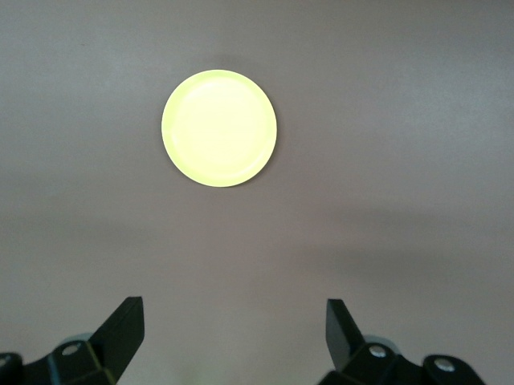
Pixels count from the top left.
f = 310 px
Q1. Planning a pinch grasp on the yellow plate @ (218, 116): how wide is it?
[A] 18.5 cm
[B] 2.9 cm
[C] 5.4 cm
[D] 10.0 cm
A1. A

